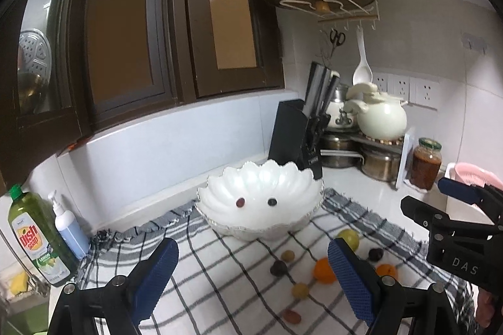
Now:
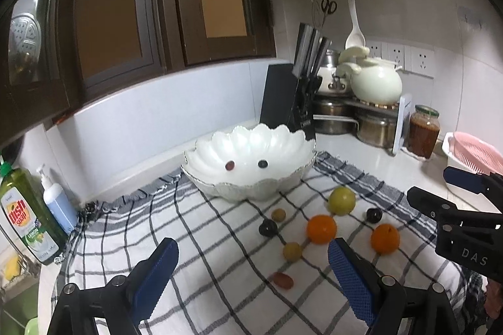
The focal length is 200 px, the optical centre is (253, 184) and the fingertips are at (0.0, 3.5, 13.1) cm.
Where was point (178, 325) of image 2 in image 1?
out of view
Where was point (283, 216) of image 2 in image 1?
[292, 257]
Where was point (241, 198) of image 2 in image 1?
[253, 238]
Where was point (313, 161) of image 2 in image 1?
[320, 202]
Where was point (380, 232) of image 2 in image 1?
[380, 271]
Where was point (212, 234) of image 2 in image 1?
[226, 271]
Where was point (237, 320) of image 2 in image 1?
out of view
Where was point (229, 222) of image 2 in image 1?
[241, 261]
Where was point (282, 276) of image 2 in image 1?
[291, 313]
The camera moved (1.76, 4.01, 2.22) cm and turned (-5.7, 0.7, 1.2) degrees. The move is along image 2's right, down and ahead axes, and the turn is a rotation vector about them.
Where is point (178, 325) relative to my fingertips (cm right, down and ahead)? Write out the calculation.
Match in image 1: out of view, so can't triangulate
Estimated depth ≈ 18.7 cm
Right of the camera ≈ -9.2 cm
Down from the camera ≈ 17.3 cm
From the fingertips = (right, down, depth) − fingertips = (-9.2, 17.3, 18.7) − (0.0, 3.5, 13.1) = (-9.2, 13.8, 5.6) cm
Between the fingers? no
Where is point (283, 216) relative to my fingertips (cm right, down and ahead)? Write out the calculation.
Match in image 1: (292, 257)
Lens distortion: too large to triangulate
Estimated depth ≈ 31.6 cm
Right of the camera ≈ 4.9 cm
Down from the camera ≈ 5.2 cm
From the fingertips = (right, down, depth) − fingertips = (4.9, 5.2, 31.6) − (0.0, 3.5, 13.1) = (4.9, 1.7, 18.5) cm
Between the fingers? no
